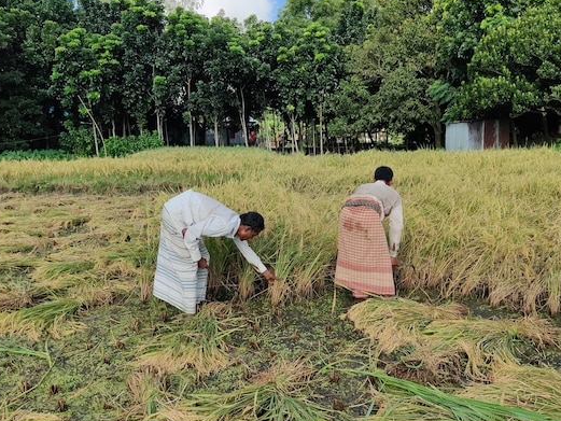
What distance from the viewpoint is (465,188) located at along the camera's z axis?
4.68m

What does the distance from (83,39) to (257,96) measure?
6.59 m

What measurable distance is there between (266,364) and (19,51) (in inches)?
753

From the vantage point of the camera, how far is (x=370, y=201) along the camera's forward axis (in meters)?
2.82

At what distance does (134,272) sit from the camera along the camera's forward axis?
11.1 ft

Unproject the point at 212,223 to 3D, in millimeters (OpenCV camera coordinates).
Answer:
(-382, 74, 2491)

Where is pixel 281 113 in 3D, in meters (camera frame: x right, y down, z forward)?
(0.05, -4.21, 19.29)

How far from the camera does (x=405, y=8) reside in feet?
48.0

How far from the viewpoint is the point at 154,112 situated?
17.6 metres

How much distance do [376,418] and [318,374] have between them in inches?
17.2

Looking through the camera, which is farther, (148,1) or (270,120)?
(270,120)

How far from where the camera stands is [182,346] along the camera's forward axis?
2.33m

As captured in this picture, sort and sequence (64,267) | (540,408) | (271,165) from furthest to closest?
(271,165) > (64,267) > (540,408)

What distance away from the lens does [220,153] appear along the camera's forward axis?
1202cm

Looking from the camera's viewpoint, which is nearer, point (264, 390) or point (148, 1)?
point (264, 390)

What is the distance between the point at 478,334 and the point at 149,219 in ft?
9.34

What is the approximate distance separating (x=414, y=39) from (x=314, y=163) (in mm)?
7828

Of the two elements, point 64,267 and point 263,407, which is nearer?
point 263,407

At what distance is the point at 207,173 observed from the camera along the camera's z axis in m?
7.30

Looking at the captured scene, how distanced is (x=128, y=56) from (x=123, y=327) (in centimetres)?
1558

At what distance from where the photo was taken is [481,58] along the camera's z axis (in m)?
10.5

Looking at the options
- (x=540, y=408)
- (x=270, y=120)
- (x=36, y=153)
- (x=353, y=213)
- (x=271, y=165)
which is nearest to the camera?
(x=540, y=408)

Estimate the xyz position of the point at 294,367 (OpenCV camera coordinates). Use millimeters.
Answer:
(68, 762, 2119)
